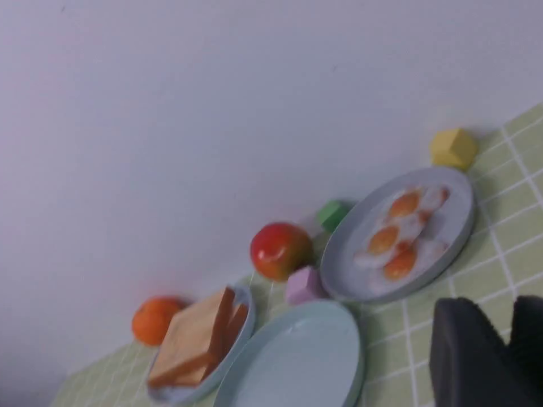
<question>Depth of the point at [472, 106] from the viewer? Measure in millimeters. No need to be exact.</question>
<answer>The depth is 558 mm.</answer>
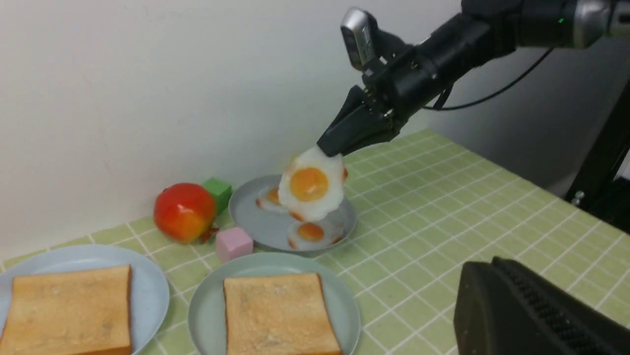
<question>Depth of the point at [33, 93] from the viewer? Measure in millimeters. No need to be exact.</question>
<answer>The depth is 457 mm.</answer>
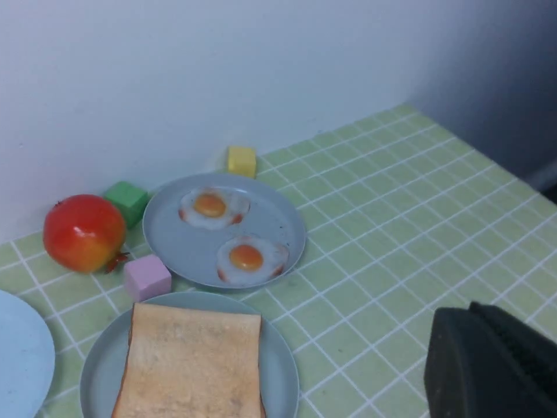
<question>Depth of the point at [525, 57] from the viewer? Measure in millimeters. No need to be exact.</question>
<answer>The depth is 1209 mm.</answer>
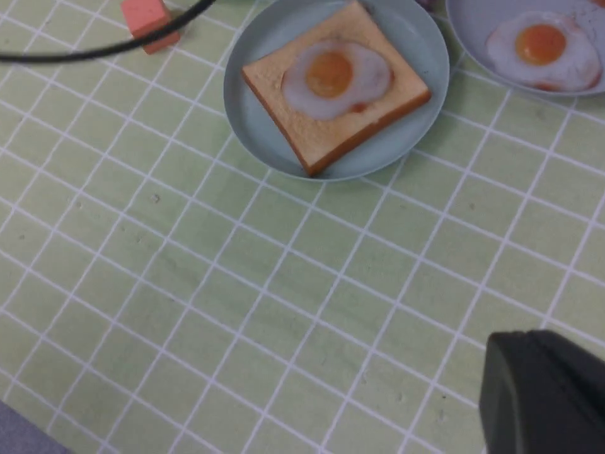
<question>Depth of the point at [392, 273] from the viewer? Measure in millimeters. No need to be exact.</question>
<answer>The depth is 436 mm.</answer>
